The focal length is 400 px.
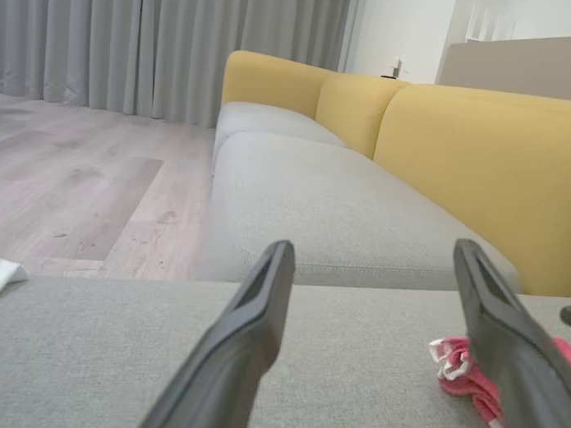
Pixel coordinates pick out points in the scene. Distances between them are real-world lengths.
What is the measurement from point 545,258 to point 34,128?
8.969 ft

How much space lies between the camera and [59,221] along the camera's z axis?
4.753ft

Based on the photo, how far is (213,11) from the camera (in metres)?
3.443

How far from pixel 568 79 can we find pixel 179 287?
48.00 inches

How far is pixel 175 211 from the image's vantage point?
167.6cm

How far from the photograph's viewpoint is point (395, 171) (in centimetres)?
145.1

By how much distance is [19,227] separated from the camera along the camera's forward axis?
4.480 feet

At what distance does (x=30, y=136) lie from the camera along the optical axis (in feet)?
7.825

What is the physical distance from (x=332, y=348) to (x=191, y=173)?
197.5cm

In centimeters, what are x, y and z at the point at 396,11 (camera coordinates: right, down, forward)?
(68.0, -126.8, 242.4)

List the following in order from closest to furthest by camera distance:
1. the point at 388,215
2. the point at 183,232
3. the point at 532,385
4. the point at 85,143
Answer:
the point at 532,385 → the point at 388,215 → the point at 183,232 → the point at 85,143

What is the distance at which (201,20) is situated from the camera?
11.319 ft

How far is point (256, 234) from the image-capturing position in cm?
66.1

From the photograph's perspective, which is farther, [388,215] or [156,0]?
[156,0]

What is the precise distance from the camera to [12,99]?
3.310 meters

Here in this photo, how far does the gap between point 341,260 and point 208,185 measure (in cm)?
152.5

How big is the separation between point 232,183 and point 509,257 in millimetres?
636

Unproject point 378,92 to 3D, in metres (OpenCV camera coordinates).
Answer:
(0.407, -0.540, 1.743)

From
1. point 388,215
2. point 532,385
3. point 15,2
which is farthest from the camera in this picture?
point 15,2

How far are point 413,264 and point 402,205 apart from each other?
264mm

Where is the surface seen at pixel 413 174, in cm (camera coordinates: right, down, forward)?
(43.0, -13.5, 130.9)

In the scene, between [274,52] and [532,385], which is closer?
[532,385]

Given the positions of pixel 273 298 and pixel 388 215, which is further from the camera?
pixel 388 215
